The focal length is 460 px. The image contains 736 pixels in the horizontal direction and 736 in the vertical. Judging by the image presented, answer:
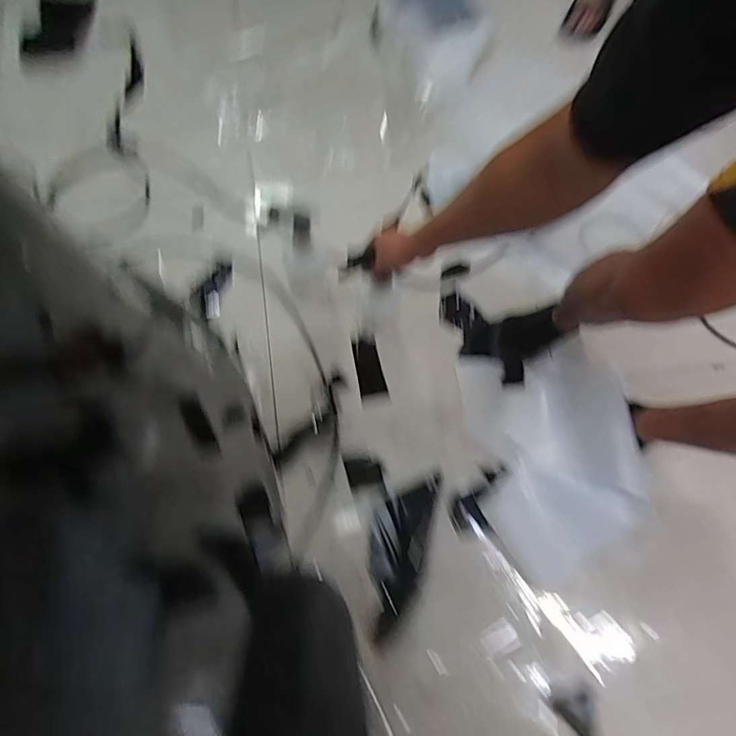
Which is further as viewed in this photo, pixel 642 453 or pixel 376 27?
pixel 376 27

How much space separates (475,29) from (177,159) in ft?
2.831

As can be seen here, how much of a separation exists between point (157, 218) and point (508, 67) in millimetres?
948

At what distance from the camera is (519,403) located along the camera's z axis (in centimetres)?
94.0

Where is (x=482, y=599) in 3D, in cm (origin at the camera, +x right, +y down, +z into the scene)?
(21.7, 44.0, 87.8)

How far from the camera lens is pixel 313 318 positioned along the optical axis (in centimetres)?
96.7

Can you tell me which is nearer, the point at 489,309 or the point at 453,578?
the point at 453,578

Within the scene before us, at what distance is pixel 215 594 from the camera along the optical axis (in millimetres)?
542

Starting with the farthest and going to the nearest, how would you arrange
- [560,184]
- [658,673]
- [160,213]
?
[160,213] > [658,673] > [560,184]

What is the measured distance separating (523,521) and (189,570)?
62.4 cm

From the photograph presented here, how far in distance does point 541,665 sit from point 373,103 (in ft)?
4.691

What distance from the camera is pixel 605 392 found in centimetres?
93.7

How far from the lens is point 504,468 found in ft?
2.995

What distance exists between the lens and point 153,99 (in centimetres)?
117.2

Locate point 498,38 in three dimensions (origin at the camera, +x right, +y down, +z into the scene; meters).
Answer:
(0.340, -0.861, 1.203)

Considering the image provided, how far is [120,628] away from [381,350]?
2.111 feet

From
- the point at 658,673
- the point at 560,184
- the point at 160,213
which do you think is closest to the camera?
the point at 560,184

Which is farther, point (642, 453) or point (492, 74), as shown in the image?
point (492, 74)

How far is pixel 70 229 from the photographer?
1.000m

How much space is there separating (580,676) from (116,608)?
796mm

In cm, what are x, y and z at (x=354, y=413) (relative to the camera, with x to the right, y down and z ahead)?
(-2.8, 9.1, 92.8)

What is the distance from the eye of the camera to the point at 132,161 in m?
1.013

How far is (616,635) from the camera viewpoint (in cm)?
84.2
